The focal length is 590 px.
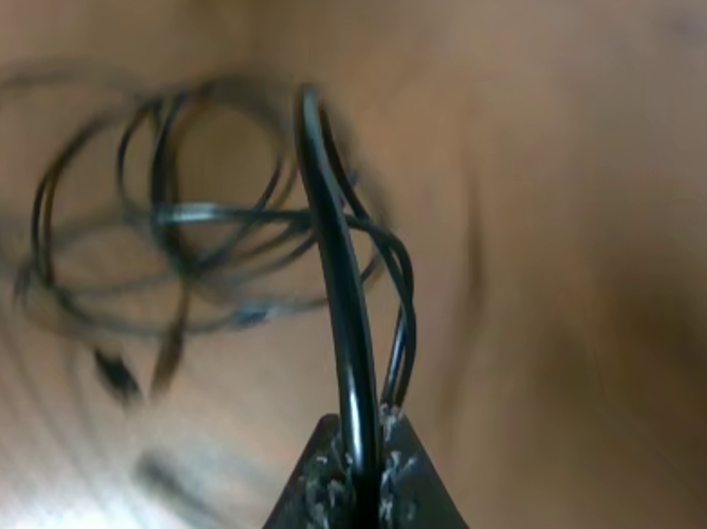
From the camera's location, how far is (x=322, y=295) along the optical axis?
1.208ft

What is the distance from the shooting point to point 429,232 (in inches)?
15.20

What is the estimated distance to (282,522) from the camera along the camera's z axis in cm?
6.3

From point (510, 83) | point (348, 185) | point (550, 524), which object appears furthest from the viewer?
point (510, 83)

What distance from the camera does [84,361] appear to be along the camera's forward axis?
0.345 meters

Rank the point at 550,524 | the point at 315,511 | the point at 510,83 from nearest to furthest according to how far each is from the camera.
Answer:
the point at 315,511 → the point at 550,524 → the point at 510,83

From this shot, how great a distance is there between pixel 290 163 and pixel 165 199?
0.085 m

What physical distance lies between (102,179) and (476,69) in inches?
10.74

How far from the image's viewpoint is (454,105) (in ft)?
1.369

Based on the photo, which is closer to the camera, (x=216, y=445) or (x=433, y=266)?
(x=216, y=445)

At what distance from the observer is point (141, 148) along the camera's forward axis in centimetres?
38.8

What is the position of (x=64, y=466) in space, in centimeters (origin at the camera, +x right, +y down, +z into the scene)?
(-16.3, 11.4, 32.8)

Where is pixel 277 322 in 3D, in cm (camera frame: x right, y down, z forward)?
(-4.7, 3.5, 36.1)

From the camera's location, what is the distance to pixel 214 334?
0.355m

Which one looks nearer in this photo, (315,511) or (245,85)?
(315,511)

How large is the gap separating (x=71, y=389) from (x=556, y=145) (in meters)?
0.353

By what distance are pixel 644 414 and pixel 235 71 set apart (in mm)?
351

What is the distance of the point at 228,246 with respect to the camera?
37.3cm

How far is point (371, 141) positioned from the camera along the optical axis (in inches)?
15.87

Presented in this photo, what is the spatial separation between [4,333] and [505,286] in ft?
1.015

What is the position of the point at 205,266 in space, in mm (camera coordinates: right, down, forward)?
(-93, 1, 368)

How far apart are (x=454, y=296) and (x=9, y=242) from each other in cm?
28.2
